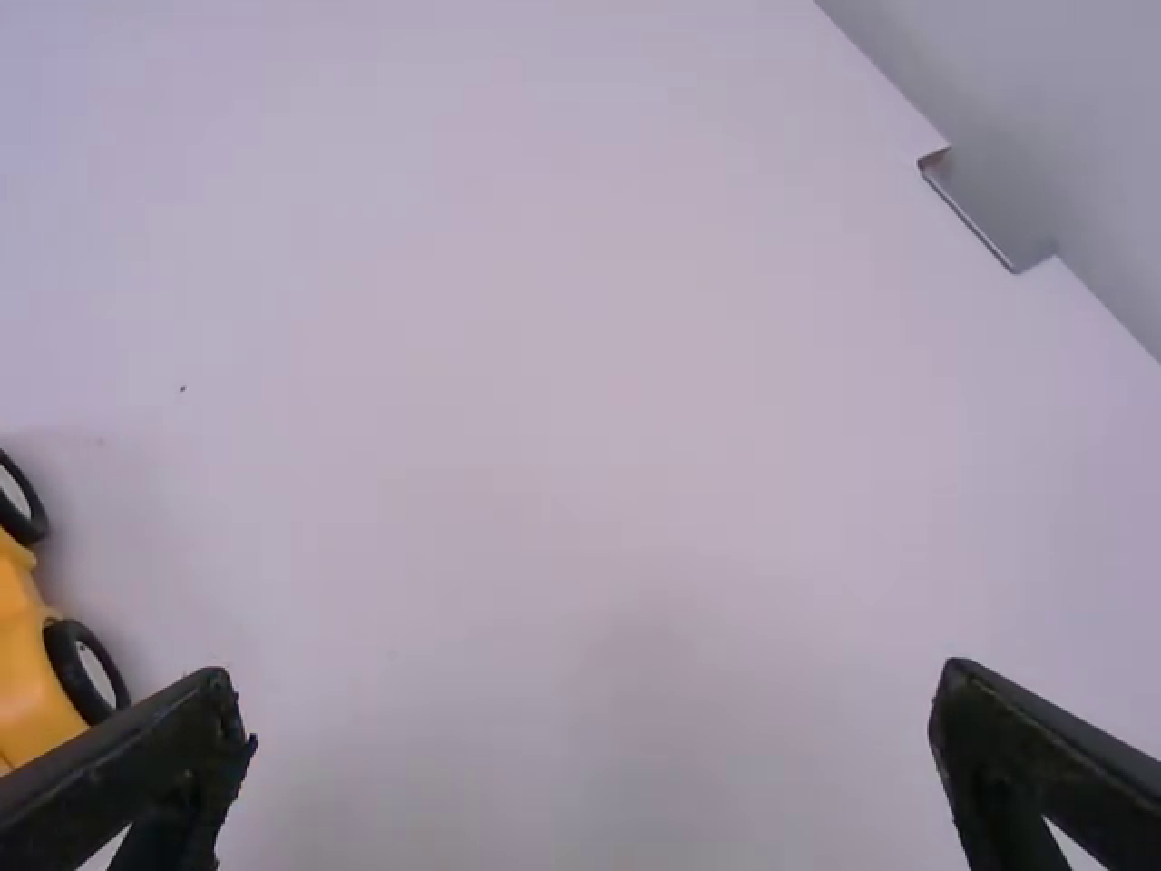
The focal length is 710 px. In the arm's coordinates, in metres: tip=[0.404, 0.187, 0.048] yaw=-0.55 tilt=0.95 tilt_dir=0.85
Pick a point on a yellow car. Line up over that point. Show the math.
Yellow car: at (62, 685)
Spot straight below the gripper: (504, 753)
Gap right in the image ≈ -0.087 m
Gap up in the image ≈ 0.009 m
Image right, in the arm's axes = (cos(yaw), sin(yaw)) = (cos(-0.55), sin(-0.55)) = (0.853, -0.523)
Image up, in the arm's axes = (-sin(yaw), cos(yaw)) = (0.523, 0.853)
Move = gap right * image right + gap up * image up = -0.087 * (0.853, -0.523) + 0.009 * (0.523, 0.853) = (-0.070, 0.053) m
New position = tip + move = (0.404, 0.187) + (-0.070, 0.053) = (0.334, 0.240) m
Distance to move = sqrt((-0.070)^2 + 0.053^2) = 0.088 m
Lined up to begin with (within 0.02 m)? 0.088 >= 0.02, so no
